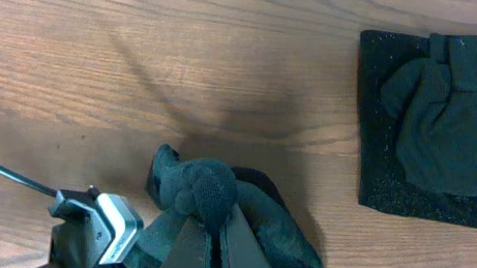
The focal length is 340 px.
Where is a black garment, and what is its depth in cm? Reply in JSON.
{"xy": [469, 94], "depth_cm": 41.9}
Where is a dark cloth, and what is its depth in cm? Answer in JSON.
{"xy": [390, 50], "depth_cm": 48.3}
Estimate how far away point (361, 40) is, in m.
0.517
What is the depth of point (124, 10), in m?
0.562
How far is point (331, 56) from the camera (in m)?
0.537
